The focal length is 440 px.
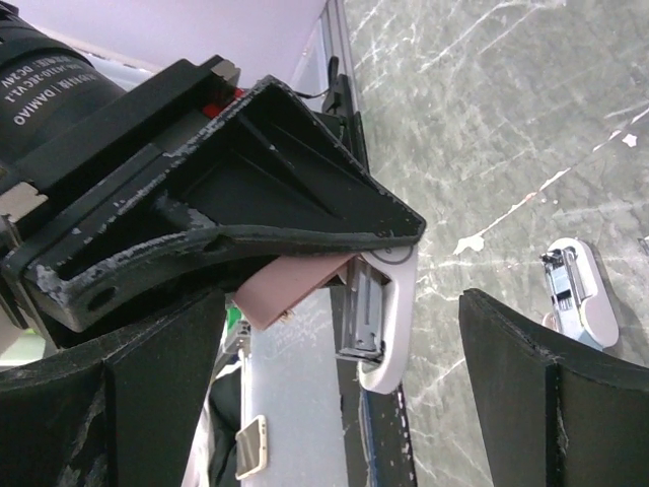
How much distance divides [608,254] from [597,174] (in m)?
0.047

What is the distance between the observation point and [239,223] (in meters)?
0.141

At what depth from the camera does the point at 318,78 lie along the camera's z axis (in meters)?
0.707

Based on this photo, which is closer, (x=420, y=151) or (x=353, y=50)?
(x=420, y=151)

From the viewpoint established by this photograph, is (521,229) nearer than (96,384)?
No

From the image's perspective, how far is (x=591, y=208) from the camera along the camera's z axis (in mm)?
240

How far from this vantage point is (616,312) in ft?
0.722

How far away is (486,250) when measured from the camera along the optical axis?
1.035 ft

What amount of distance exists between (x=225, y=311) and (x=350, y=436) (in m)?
0.357

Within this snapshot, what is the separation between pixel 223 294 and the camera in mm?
150

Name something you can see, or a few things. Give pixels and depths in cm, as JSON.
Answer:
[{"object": "small pink stapler", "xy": [291, 285], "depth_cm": 15.3}]

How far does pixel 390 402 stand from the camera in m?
0.402

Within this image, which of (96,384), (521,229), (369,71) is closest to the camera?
(96,384)

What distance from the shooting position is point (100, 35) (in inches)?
28.79

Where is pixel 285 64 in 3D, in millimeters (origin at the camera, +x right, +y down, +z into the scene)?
(-71, -330, 817)

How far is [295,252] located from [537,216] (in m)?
0.197

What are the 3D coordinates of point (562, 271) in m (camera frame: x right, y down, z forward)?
(0.133, 0.016, 0.236)

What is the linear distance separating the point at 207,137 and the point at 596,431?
120mm
